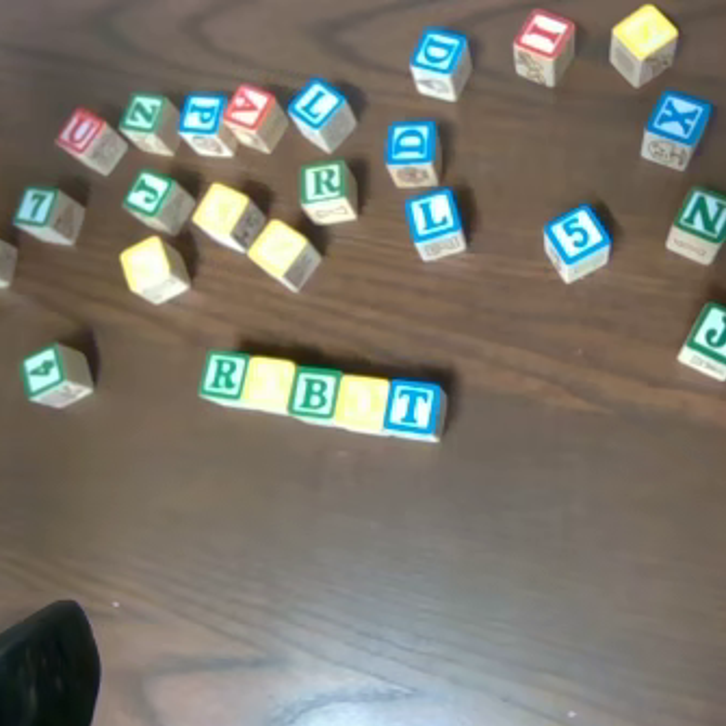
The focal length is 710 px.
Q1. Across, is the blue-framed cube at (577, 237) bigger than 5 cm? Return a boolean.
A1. False

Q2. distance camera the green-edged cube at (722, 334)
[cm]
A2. Around 38.7 cm

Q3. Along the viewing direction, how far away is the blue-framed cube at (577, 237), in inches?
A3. Around 16.3 in

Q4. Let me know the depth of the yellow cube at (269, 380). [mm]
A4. Around 430 mm

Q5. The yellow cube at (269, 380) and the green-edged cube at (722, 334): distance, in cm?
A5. Around 26.4 cm

